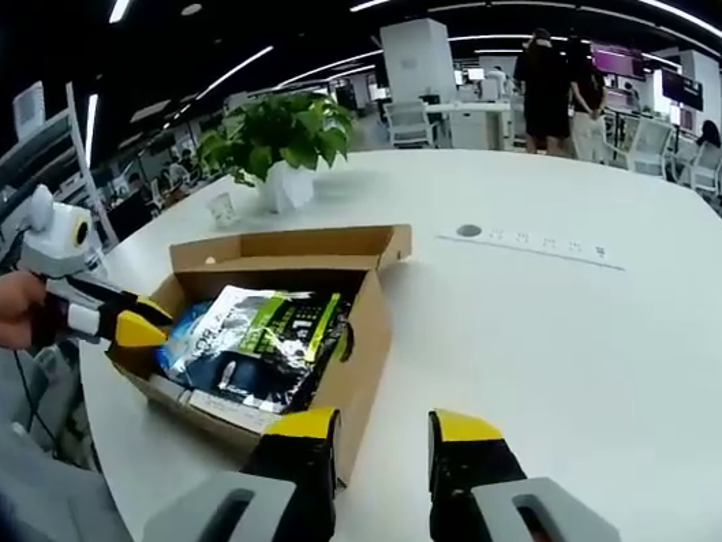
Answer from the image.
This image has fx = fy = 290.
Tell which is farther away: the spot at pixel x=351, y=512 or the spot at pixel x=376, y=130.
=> The spot at pixel x=376, y=130.
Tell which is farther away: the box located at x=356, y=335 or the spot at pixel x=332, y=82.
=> The spot at pixel x=332, y=82.
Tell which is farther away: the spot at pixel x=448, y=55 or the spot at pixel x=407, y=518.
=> The spot at pixel x=448, y=55.
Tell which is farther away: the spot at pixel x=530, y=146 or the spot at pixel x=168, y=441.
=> The spot at pixel x=530, y=146.
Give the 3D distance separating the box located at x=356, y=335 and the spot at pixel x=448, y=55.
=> 6.00 metres.
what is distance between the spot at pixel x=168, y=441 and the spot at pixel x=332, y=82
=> 6.43 metres.
